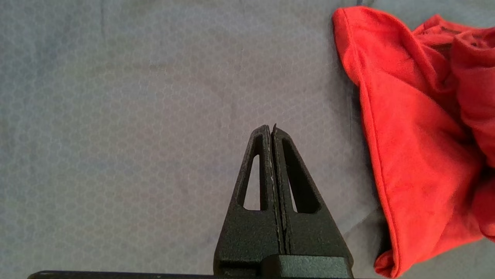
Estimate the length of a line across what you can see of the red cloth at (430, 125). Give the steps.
Actual size ≈ 24.1 cm
Opposite edges: (414, 30), (452, 248)
Size in the image = √((452 - 414)² + (248 - 30)²) = 221 px
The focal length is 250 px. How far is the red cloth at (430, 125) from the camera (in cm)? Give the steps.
Depth = focal length · actual size / size in the image = 250 · 24.1 / 221 = 27.3 cm
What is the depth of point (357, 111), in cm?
26.6
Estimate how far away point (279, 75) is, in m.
0.24
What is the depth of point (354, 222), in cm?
26.0
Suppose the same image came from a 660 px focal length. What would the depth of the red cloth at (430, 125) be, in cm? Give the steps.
Depth = focal length · actual size / size in the image = 660 · 24.1 / 221 = 72.0 cm
